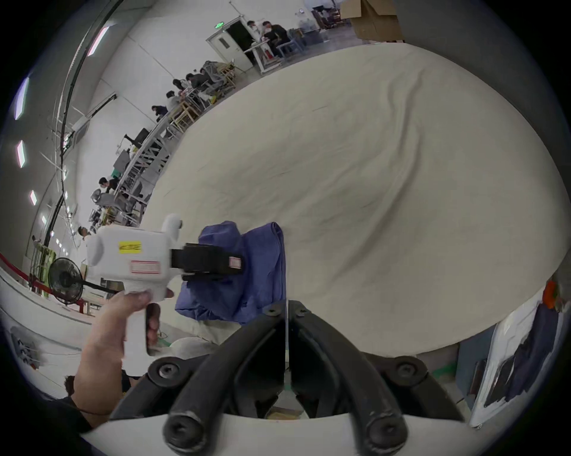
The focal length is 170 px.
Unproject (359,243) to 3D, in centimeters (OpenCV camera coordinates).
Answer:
(11.1, 2.4, 23.8)

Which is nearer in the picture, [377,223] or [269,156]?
[377,223]

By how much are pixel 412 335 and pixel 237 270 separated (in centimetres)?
28.2

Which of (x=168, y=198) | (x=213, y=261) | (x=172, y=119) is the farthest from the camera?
(x=172, y=119)

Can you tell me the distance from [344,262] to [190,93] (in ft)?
17.621

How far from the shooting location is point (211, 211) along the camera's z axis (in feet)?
1.445

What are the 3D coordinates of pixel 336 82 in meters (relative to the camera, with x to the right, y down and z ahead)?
(0.187, -0.534, 0.451)

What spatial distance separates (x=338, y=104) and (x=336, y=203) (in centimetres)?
34.0

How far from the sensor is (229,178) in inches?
18.24

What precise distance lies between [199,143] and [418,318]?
108.1cm

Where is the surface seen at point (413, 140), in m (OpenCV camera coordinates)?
(0.261, -0.179, 0.247)

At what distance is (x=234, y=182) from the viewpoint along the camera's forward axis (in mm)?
442

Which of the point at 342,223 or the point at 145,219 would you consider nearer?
the point at 342,223

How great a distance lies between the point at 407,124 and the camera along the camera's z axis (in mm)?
265

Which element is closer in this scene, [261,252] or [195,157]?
[261,252]

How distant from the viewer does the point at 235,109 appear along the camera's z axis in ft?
2.500

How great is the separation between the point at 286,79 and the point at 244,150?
0.589 metres

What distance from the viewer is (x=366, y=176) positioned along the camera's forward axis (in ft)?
0.894

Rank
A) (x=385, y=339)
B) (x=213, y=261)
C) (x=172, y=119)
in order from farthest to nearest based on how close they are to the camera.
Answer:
1. (x=172, y=119)
2. (x=213, y=261)
3. (x=385, y=339)

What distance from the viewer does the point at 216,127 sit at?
76.6cm

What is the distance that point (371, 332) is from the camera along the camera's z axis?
0.182 metres

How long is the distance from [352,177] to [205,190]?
17.50 inches

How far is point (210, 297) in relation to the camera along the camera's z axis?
0.253m
